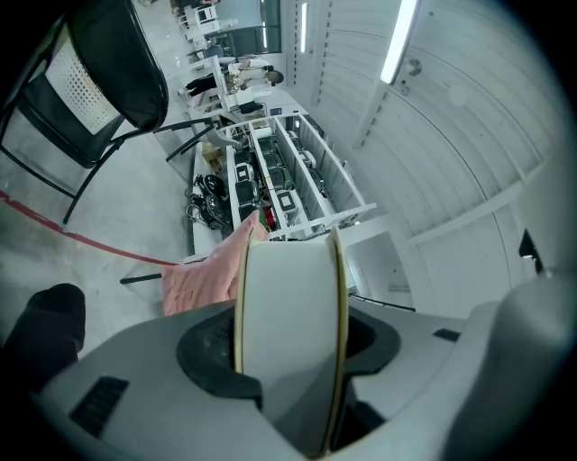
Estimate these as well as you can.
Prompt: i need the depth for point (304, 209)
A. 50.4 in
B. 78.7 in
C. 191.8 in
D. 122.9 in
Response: B. 78.7 in

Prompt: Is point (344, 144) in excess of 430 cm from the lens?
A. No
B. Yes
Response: A. No

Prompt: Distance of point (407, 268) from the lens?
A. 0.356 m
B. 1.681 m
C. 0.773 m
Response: B. 1.681 m

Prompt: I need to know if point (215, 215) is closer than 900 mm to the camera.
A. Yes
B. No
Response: B. No

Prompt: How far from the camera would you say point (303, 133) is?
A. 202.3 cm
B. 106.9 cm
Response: A. 202.3 cm

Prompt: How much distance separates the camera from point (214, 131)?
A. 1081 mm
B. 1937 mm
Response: A. 1081 mm

